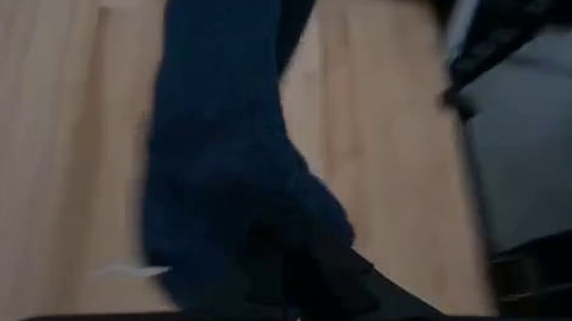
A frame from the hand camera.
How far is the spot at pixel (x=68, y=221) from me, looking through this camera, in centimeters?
Roughly 36.2 cm
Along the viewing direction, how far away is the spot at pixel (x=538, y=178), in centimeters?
Roughly 171.4 cm
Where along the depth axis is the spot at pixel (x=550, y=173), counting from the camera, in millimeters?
Roughly 1749 mm
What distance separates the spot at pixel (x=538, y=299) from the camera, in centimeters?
Roughly 43.6 cm
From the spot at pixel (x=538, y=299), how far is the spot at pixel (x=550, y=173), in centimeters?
Roughly 157.3 cm
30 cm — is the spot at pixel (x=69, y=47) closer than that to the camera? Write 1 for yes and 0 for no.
0
